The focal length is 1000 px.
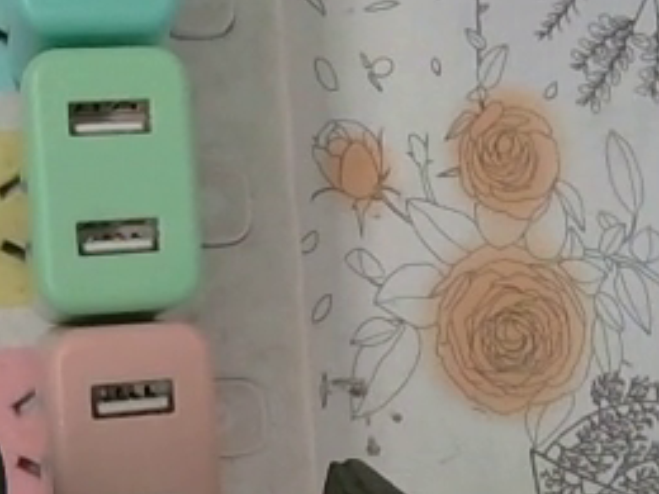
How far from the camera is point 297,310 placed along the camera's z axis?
20.3 centimetres

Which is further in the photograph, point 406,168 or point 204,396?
point 406,168

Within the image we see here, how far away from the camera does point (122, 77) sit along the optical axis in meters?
0.15

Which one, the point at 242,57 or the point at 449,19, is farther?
the point at 449,19

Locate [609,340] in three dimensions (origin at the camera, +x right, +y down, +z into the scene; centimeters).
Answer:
(6.8, 2.4, 25.6)

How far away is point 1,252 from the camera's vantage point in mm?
185

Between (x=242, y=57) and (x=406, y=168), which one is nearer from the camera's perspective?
(x=242, y=57)

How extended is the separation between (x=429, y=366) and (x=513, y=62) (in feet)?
0.25

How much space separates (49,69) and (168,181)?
24 mm

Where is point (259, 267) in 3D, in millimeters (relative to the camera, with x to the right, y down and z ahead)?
(-14, 4, 201)

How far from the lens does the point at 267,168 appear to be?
20.4 cm

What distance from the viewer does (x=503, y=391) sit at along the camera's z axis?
9.71 inches

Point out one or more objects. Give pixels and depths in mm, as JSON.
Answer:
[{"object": "pink square plug", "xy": [133, 457], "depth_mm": 144}, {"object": "long white plastic power strip", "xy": [252, 77], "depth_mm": 205}]

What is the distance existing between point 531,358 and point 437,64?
7.4 cm

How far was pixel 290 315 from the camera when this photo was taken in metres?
0.20

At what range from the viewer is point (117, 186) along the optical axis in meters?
0.15

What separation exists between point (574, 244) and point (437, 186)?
0.124ft

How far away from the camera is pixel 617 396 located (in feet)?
0.84
